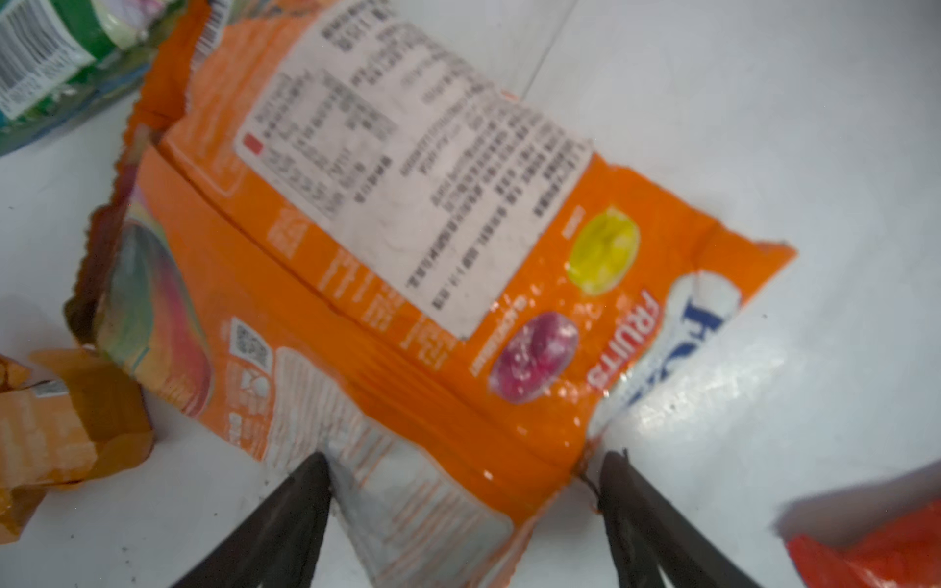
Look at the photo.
Which way to the green packet located at (76, 47) from the tool tip, left or right?
left

how much further does the gripper need to advance to be level with the green packet located at (76, 47)
0.045 m

